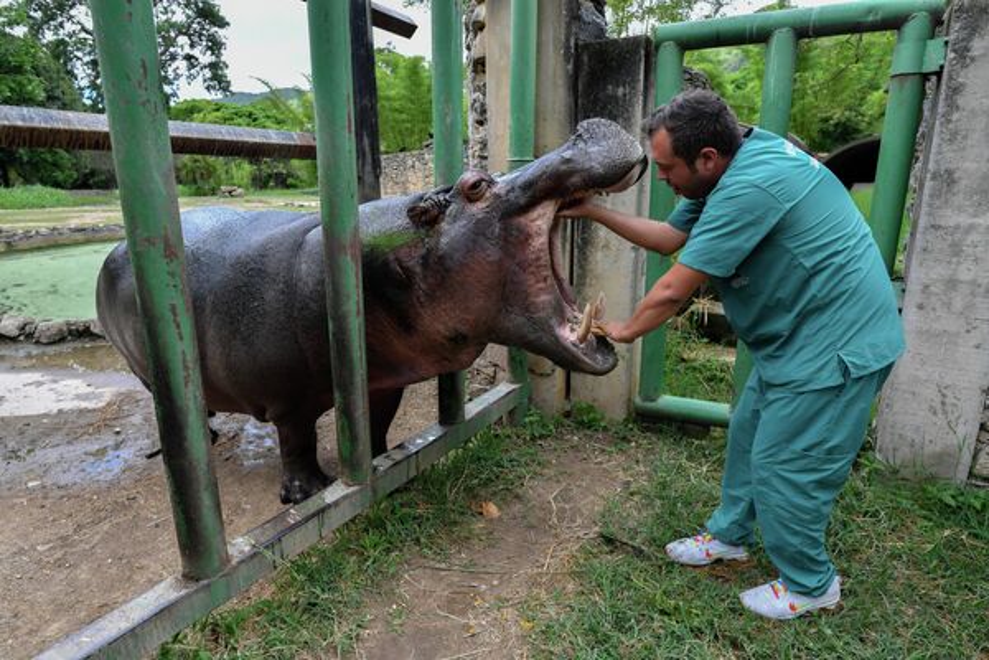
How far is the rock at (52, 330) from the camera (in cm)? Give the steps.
Opposite edges: (33, 335), (68, 331)
Actual size ≈ 33.1 cm
Size in the image = √((68 − 33)² + (335 − 331)²) = 35 px
Focal length ≈ 670 px
Distance from the camera = focal length × actual size / size in the image = 670 × 33.1 / 35 = 633.6 cm
